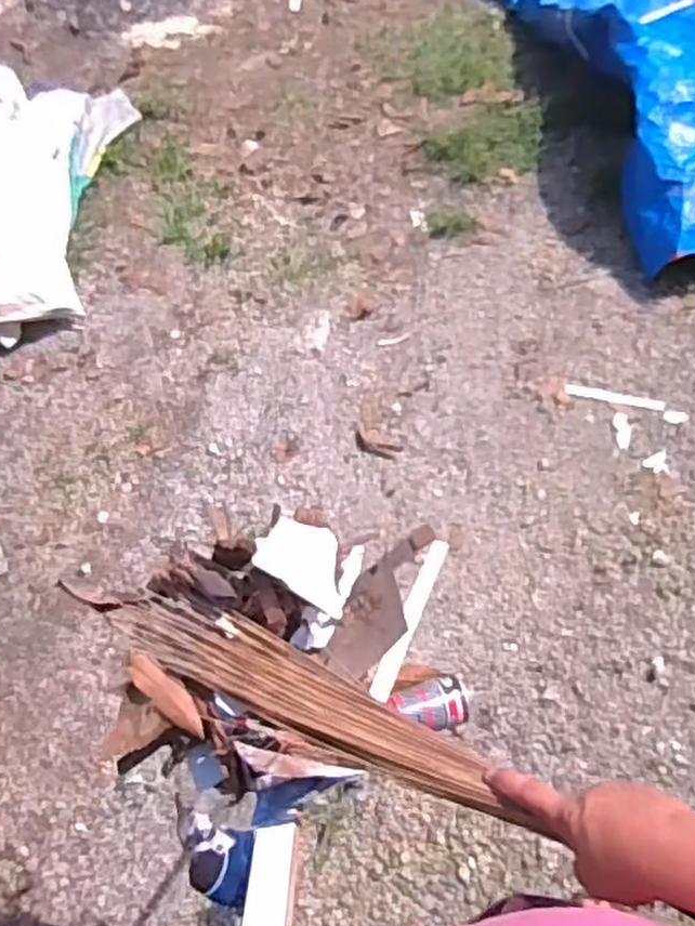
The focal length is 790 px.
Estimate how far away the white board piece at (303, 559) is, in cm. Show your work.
Edges: (256, 539), (344, 601)
Actual size ≈ 9.9 cm
Size in pixels = sqrt((344 - 256)^2 + (601 - 539)^2) = 108 px
Depth = focal length * actual size / size in pixels = 790 * 9.9 / 108 = 72.4 cm
